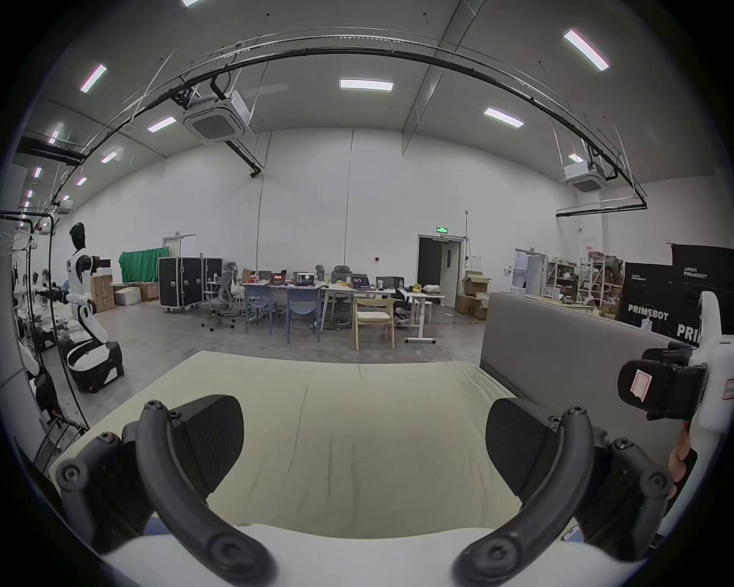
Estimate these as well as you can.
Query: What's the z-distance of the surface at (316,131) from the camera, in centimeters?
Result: approximately 541.6 centimeters
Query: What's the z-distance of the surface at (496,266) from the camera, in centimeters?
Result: approximately 646.1 centimeters
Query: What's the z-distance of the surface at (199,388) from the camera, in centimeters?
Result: approximately 83.0 centimeters
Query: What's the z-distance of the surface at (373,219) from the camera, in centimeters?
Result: approximately 591.7 centimeters
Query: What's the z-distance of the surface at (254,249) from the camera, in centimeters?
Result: approximately 571.6 centimeters
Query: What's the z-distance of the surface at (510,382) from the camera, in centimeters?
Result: approximately 98.5 centimeters
